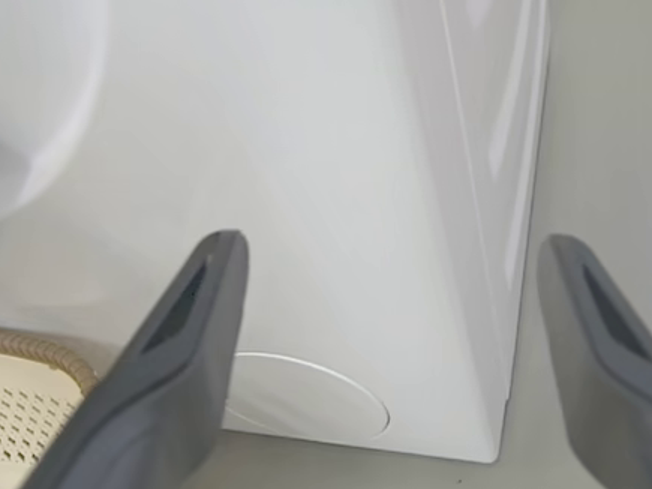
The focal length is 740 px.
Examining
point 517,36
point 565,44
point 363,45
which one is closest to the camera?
point 363,45

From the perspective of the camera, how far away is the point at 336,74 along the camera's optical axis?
21.3 centimetres

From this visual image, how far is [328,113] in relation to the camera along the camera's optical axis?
22.8 centimetres

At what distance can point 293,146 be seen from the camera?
244mm

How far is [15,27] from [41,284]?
0.155 meters

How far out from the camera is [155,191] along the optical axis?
28.6 centimetres

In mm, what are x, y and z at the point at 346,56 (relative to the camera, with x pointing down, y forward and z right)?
(-54, 207, 6)

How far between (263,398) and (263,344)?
6.8cm

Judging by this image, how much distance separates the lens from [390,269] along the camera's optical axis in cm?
29.1

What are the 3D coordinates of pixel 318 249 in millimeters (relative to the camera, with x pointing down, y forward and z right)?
(1, 291, -2)

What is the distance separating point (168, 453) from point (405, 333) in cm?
25.6

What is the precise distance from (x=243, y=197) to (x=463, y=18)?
109 millimetres

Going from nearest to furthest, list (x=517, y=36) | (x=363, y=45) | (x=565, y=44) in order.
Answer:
(x=363, y=45), (x=517, y=36), (x=565, y=44)

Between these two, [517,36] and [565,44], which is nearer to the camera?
[517,36]

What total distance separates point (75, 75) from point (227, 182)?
64 mm

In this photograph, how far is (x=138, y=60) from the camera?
22.9 centimetres

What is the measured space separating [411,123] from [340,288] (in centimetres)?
10.4

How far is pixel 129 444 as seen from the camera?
0.238 feet

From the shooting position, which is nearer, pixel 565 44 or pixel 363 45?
pixel 363 45

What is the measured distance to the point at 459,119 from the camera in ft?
0.905

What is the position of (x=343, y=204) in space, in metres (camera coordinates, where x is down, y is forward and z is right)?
(-0.015, 0.264, 0.007)

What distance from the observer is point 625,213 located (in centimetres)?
51.2
